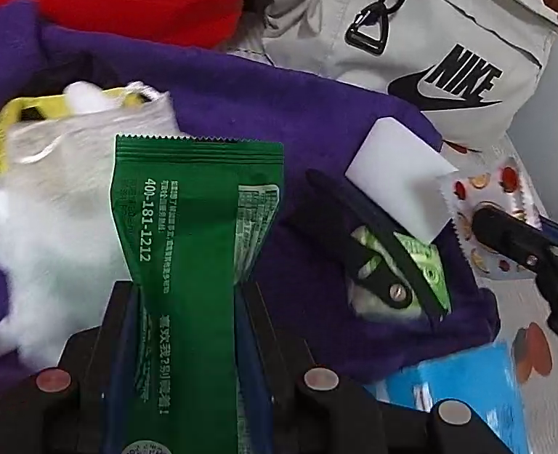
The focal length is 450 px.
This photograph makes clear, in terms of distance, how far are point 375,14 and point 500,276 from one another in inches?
7.99

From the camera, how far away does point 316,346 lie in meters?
0.25

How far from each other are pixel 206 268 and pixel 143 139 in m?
0.05

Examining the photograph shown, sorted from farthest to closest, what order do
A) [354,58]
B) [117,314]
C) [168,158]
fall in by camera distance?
[354,58] → [168,158] → [117,314]

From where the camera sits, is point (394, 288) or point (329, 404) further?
point (394, 288)

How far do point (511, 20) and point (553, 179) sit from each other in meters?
0.34

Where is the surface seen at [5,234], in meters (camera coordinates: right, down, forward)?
(-0.114, 0.005, 0.163)

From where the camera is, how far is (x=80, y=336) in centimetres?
9.2

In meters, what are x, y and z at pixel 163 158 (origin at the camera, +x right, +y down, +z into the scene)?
(-0.035, -0.021, 0.134)

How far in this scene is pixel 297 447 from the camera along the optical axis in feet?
0.24

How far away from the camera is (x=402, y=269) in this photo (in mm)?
267

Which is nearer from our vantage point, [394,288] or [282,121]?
[394,288]

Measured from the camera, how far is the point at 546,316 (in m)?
0.39

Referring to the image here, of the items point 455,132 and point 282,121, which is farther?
point 455,132

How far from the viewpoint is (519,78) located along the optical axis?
0.39m

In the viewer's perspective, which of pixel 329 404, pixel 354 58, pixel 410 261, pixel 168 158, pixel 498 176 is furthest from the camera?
pixel 354 58

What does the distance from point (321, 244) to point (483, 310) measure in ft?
0.41

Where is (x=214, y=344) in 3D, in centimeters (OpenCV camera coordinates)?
(-1.6, 3.1, 11.3)

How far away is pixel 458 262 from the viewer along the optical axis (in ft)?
0.99

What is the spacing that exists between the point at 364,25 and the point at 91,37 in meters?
0.19

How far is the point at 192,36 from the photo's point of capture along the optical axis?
29.1 centimetres

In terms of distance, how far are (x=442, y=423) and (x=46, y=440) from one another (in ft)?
0.23

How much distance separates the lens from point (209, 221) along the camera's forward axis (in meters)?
0.13
